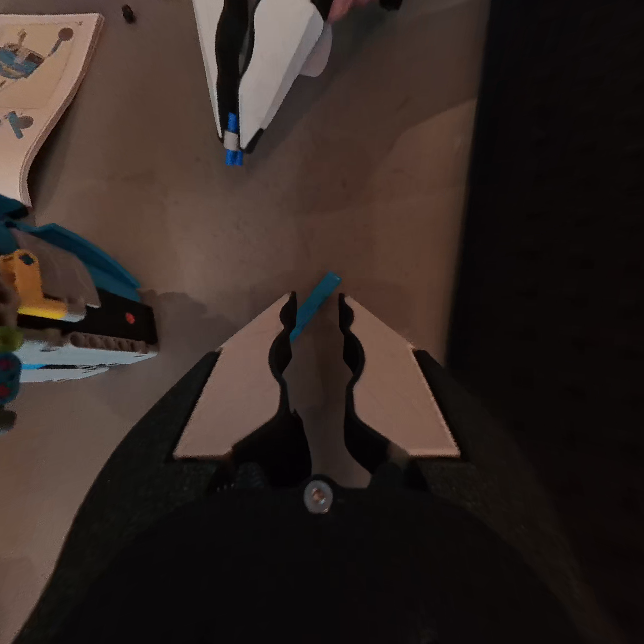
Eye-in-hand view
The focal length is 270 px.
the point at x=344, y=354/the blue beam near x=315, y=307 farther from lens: The blue beam near x=315, y=307.
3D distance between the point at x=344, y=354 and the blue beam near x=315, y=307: 4 centimetres.
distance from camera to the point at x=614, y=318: 13 centimetres.
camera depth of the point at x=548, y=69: 16 centimetres.
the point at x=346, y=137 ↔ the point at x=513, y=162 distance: 10 centimetres.
